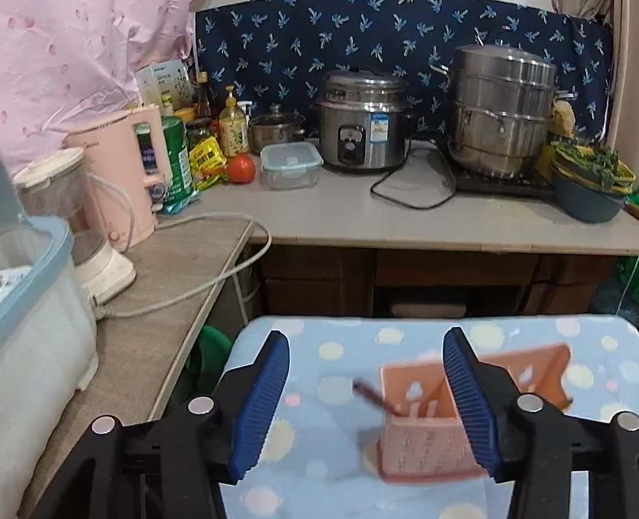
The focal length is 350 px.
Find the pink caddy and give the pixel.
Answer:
[429,415]

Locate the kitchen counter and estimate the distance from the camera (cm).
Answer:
[421,221], 71.0 cm

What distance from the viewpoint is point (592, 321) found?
0.467 meters

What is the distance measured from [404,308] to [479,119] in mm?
664

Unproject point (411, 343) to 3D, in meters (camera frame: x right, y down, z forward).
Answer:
(0.132, 0.123, 0.492)

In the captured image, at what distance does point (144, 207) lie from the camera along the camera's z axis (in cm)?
62.7

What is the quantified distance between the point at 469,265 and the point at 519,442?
788 millimetres

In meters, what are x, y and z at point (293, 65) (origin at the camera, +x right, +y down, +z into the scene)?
(-0.102, -0.634, 1.039)

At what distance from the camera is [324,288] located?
89.7 centimetres

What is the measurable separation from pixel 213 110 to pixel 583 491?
1.214m

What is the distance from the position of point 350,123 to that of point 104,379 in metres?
0.758

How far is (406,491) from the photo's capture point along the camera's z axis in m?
0.311

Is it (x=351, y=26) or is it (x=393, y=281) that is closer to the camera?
(x=393, y=281)

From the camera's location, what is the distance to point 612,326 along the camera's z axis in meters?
0.450

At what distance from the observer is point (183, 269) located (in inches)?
21.88

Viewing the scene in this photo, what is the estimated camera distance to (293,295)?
92.0 cm

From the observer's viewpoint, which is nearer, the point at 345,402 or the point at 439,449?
the point at 439,449

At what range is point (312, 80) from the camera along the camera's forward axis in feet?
3.477

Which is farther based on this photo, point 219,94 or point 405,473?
point 219,94
